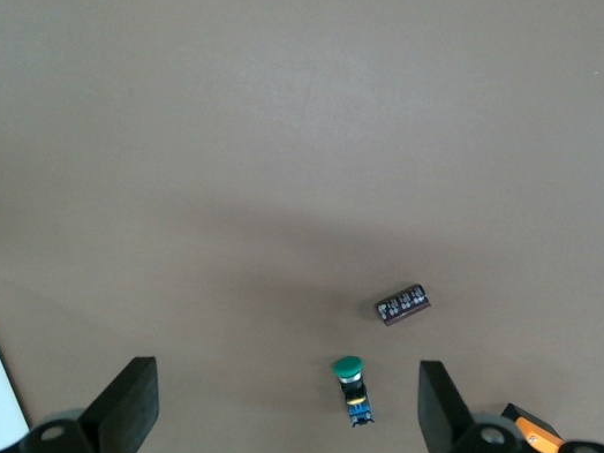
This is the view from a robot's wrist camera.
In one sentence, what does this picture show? A gripper's view of a plain surface holding a small dark block with pale markings and a tiny figure-like object with a green top.
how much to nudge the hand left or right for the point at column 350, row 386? Right: 5.0 centimetres.
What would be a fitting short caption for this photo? Two small objects near a gripper
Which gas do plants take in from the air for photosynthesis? Plants take in carbon dioxide.
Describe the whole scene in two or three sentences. Two small objects lie on a plain greyish-beige surface: a dark block with light markings and a little toy-like figure with a round green top. The dark fingers of a gripper reach in from the lower left and lower right, with an orange part visible at the lower right. Soft shadows fall across the surface.
